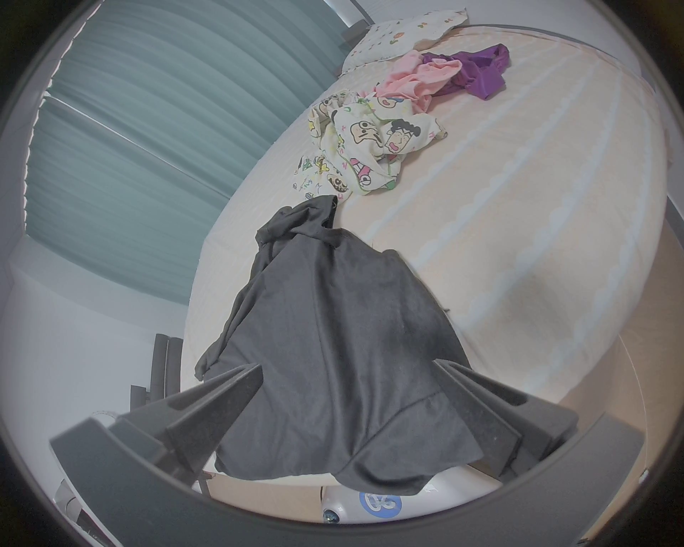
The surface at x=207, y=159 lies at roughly one hundred eleven centimetres from the camera.
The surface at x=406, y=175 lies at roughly twenty-three centimetres from the camera.
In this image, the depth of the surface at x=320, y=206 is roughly twenty-eight centimetres.
